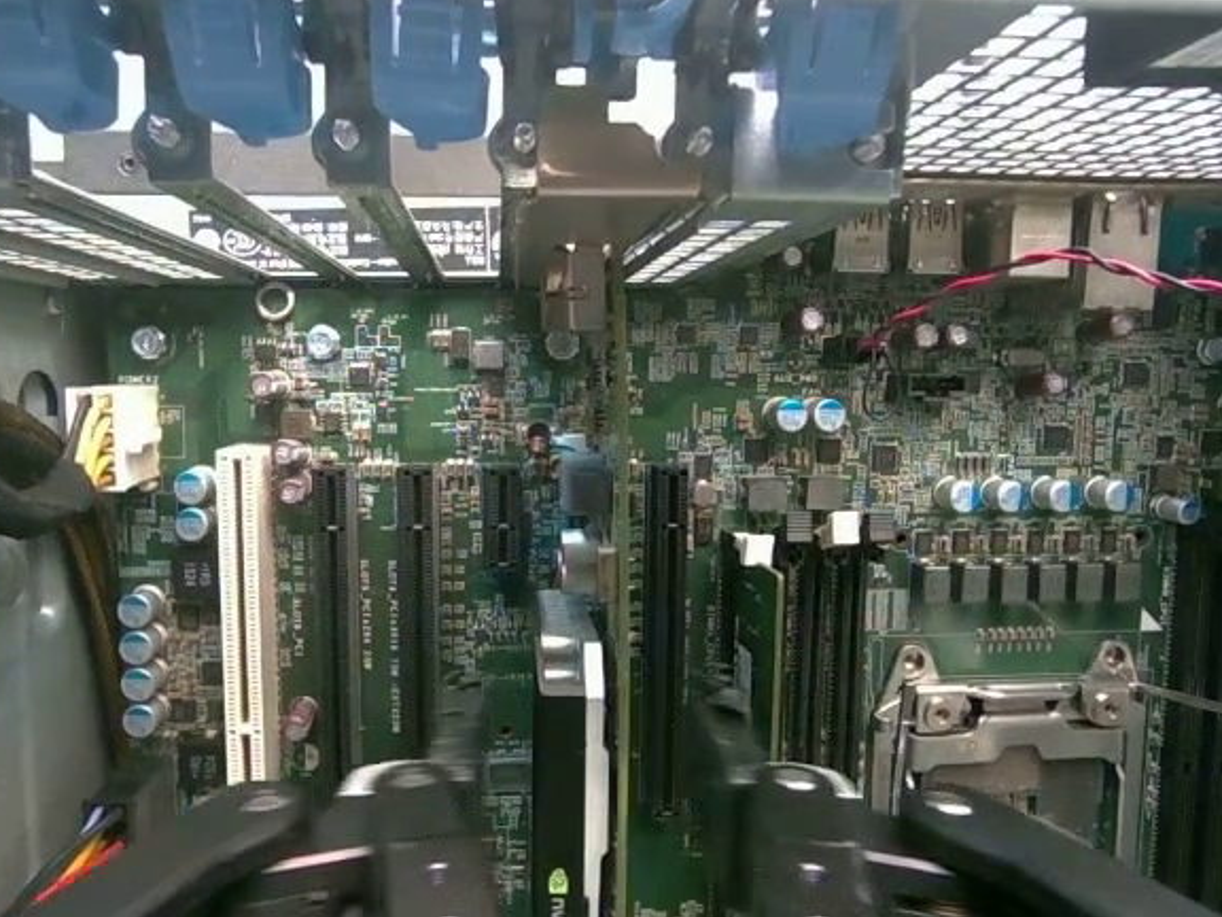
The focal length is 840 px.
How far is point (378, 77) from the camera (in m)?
0.084
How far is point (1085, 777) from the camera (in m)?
0.223
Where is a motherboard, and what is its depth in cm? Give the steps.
Location: (904, 546)
Endpoints: (121, 641), (1175, 539)
Size in the image = sqrt((1175 - 121)^2 + (641 - 539)^2) = 1059 px
Real size ≈ 27.2 cm
Distance from the camera = focal length * real size / size in the image = 840 * 27.2 / 1059 = 21.6 cm
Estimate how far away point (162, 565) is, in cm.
20.6
